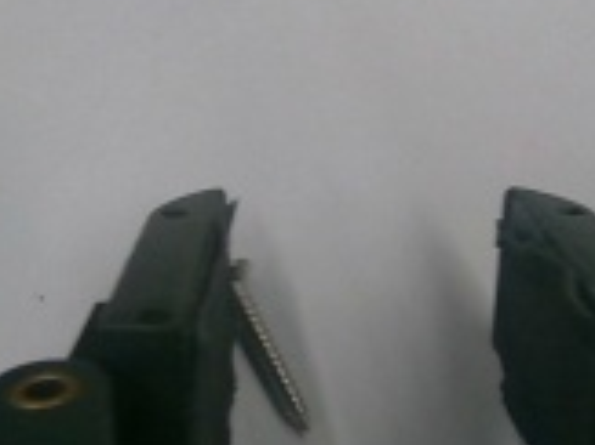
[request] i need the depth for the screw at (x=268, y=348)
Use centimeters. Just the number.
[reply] 11.0
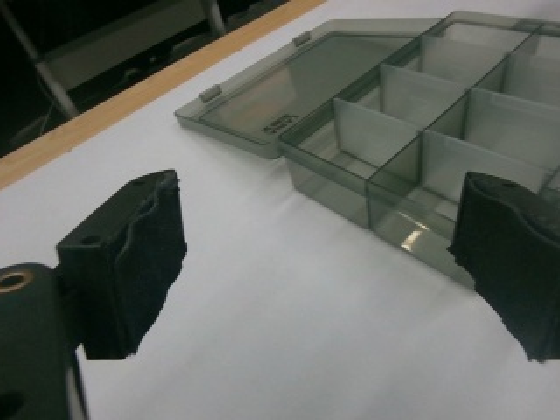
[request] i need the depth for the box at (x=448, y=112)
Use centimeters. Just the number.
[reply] 20.7
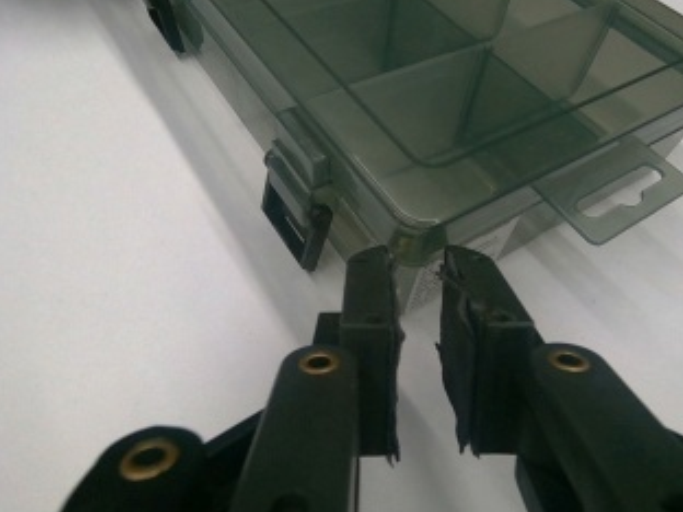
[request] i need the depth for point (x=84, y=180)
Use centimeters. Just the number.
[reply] 16.2
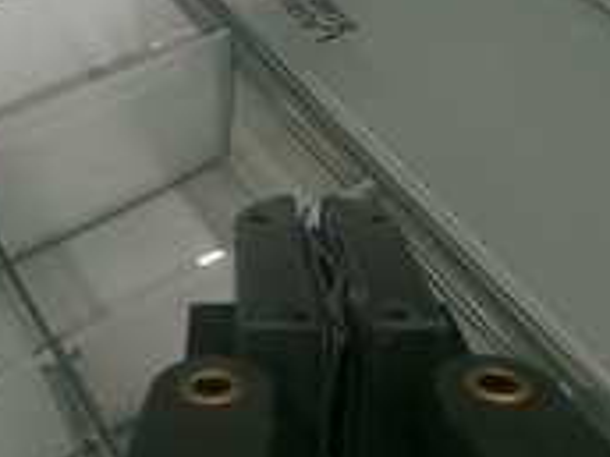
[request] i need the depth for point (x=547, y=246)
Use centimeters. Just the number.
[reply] 19.1
